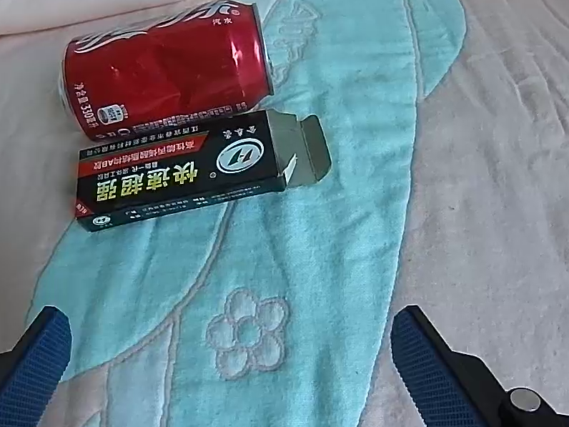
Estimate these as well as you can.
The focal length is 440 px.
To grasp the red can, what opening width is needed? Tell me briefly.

Width-wise, the red can comes in at 56 millimetres.

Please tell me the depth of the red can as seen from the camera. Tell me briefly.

Measured from the camera, the red can is 214 millimetres away.

